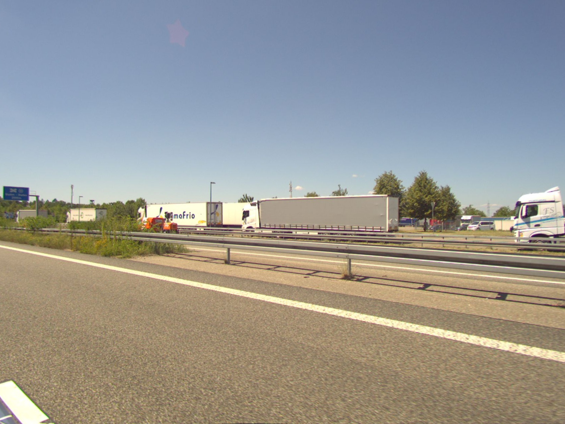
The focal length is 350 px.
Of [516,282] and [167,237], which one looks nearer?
[516,282]

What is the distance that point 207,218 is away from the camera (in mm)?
42422

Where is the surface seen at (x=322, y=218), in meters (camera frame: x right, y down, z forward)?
(3.71, 0.56, 33.10)

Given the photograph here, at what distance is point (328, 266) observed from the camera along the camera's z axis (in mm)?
10401

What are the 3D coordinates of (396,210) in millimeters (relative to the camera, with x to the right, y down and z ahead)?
(9755, -139, 31123)

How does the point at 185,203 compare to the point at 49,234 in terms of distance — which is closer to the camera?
the point at 49,234

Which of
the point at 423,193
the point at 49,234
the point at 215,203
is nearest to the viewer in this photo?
the point at 49,234

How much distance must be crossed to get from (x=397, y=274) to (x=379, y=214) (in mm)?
21492

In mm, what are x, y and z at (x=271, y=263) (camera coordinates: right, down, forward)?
(-339, 1535, 10819)

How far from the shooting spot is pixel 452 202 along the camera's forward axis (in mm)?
62477

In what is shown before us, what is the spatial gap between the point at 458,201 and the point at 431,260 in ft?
206

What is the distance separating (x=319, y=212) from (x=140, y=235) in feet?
72.8

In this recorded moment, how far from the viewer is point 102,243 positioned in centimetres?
1312

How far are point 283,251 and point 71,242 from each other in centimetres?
1105

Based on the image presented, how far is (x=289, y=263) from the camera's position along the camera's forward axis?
11.2 m

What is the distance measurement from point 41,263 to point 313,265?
8405 mm

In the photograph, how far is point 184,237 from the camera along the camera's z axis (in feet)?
37.4

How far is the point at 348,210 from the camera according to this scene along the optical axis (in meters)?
31.6

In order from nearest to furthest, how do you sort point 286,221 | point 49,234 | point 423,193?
point 49,234, point 286,221, point 423,193

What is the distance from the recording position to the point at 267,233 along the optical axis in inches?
1455

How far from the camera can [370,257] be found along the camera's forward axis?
299 inches

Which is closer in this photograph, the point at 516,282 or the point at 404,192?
the point at 516,282

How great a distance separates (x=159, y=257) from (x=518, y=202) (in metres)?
23.6
